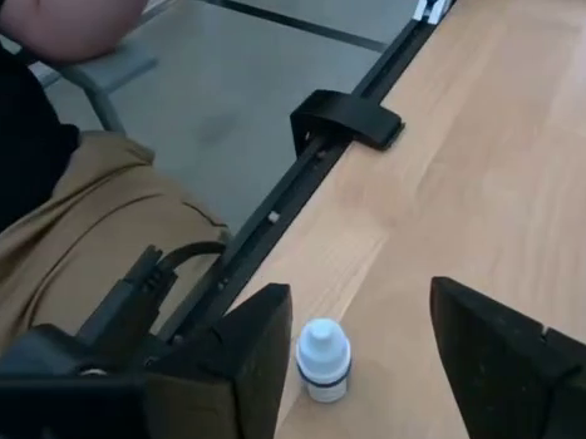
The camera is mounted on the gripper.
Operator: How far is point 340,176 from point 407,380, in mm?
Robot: 106
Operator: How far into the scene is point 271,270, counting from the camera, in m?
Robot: 0.184
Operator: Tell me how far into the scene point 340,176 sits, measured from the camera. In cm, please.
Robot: 21.3
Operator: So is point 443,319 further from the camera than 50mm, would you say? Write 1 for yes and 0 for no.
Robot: 1
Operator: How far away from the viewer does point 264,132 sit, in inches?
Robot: 55.8
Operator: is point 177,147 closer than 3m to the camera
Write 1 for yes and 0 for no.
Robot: 1
